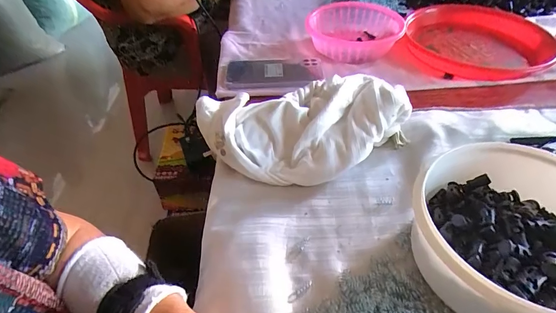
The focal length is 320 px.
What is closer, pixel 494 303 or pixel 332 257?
pixel 494 303

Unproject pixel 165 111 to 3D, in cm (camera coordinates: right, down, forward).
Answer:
(-35.2, -13.9, 99.7)

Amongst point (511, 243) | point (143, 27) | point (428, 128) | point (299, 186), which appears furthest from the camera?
point (143, 27)

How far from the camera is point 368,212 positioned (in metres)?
0.35

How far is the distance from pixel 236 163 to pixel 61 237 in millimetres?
187

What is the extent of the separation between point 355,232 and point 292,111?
16.2 cm

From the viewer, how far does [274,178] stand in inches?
14.91

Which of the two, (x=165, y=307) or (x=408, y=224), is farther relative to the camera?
(x=408, y=224)

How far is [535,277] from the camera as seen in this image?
21.8 centimetres

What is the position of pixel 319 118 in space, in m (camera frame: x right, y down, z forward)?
(0.051, -0.046, 0.393)

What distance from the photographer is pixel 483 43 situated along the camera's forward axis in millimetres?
604

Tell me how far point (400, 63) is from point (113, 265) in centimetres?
60.2

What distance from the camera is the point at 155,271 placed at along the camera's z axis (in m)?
0.26

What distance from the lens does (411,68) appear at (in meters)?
0.66

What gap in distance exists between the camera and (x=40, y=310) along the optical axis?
244 millimetres

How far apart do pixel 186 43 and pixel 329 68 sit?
345mm

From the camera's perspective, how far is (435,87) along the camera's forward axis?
1.726ft

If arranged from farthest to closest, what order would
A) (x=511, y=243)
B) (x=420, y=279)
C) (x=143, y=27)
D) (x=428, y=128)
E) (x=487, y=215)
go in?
(x=143, y=27) → (x=428, y=128) → (x=420, y=279) → (x=487, y=215) → (x=511, y=243)

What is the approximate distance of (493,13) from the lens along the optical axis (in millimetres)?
673

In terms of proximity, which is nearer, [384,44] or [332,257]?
[332,257]

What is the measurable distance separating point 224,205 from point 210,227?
3.5 cm

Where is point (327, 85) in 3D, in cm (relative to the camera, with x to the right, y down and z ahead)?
(6.8, -9.8, 44.0)

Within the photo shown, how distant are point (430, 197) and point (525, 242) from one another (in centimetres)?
8.9
